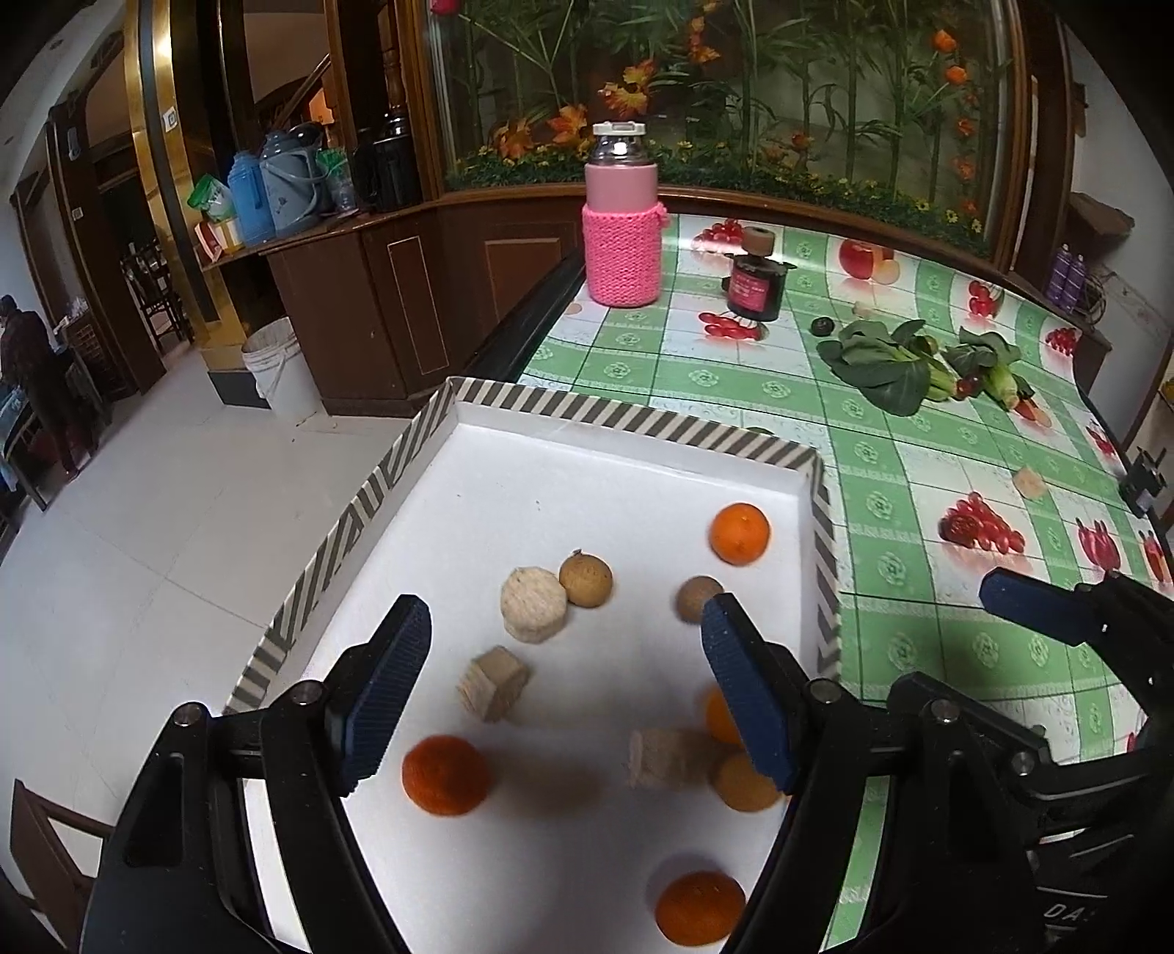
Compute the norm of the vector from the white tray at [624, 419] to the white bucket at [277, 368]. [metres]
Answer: 1.70m
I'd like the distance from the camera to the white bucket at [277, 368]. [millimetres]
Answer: 1445mm
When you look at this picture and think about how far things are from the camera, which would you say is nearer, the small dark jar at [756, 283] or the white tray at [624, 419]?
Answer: the white tray
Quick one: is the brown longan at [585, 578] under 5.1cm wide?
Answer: yes
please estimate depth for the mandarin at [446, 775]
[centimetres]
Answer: 13cm
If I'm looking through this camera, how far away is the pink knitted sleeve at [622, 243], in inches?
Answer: 15in
